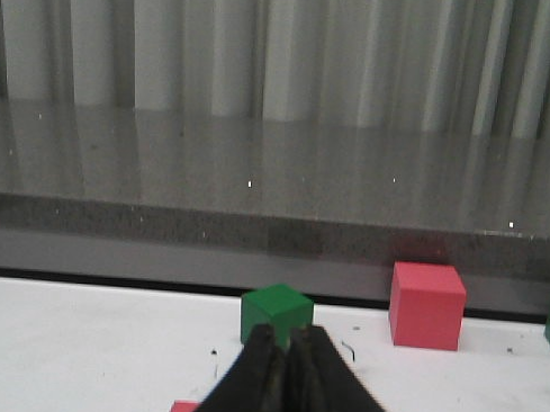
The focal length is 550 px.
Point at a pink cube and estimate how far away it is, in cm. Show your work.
Pixel: (426, 292)
Edges: (423, 347), (430, 264)
Size in the image = sqrt((430 - 423)^2 + (347 - 264)^2) = 83 px
Actual size ≈ 8.3 cm
Depth = focal length * actual size / size in the image = 550 * 8.3 / 83 = 55.0 cm
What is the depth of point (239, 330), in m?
0.54
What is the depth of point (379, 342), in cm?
53.2
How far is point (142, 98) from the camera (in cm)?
117.2
